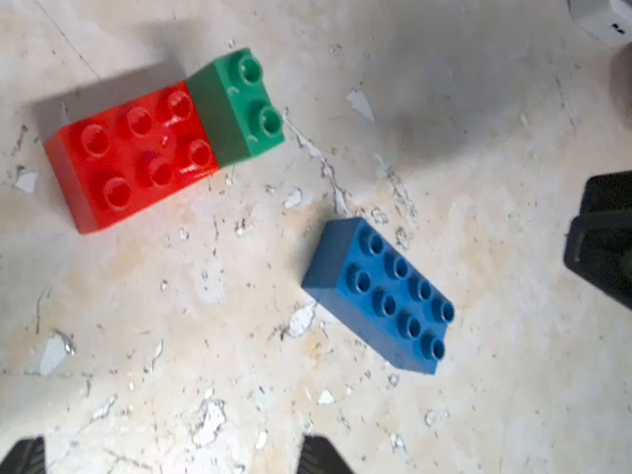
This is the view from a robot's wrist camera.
Does the gap between the lens and the red brick seen at [134, 154] exceed 8 centimetres? Reply YES or NO.

YES

So how far away from us is the blue brick seen at [382, 294] in this picture? Answer in centimetres.

about 21.7 centimetres

Which is the closer of the two, the point at [379, 176] or the dark green brick seen at [236, 109]?

the dark green brick seen at [236, 109]

Distance from camera: which is greater, the point at [98, 327] or the point at [285, 259]?

the point at [285, 259]

Determine whether the point at [69, 304] or the point at [252, 326] is closer to the camera.

the point at [69, 304]

The red brick seen at [134, 154] from the blue brick seen at [382, 294], distance? Answer in centimetres.

about 11.2 centimetres

Is the point at [52, 231] less than 10 centimetres out from the lens? Reply YES or NO.

NO

The point at [464, 342] — depth? Answer in centimetres.

about 28.7 centimetres

